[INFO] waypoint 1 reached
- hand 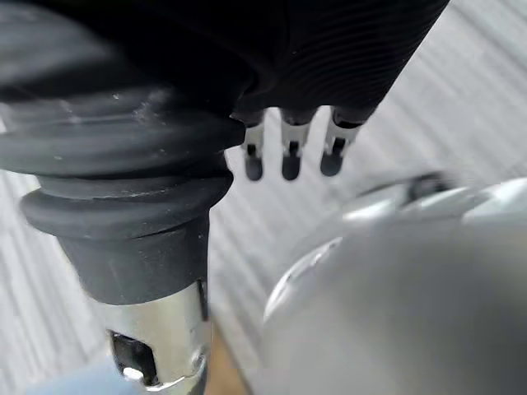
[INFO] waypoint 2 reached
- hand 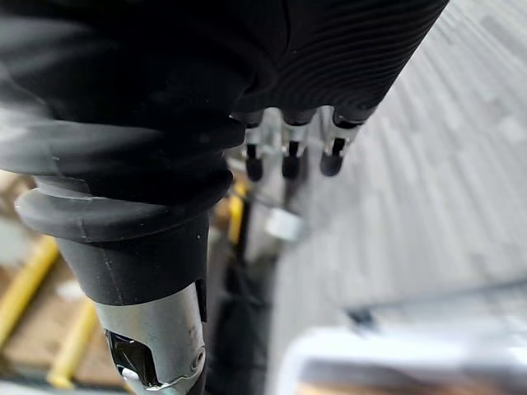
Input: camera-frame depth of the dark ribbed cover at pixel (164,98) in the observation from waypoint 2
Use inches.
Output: Around 2.1 inches.
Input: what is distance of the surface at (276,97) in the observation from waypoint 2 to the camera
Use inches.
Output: 3.7 inches.
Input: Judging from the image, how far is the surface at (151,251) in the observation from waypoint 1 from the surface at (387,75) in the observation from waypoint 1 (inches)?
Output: About 3.8 inches apart.
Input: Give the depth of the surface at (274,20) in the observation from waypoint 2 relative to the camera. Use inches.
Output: It's about 2.4 inches away.
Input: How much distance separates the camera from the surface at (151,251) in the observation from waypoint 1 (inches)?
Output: Estimated at 2.7 inches.
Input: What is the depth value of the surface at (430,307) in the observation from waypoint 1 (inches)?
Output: Approximately 6.9 inches.
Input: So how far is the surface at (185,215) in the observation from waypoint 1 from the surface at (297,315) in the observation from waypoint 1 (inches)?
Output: Around 9.4 inches, point to point.
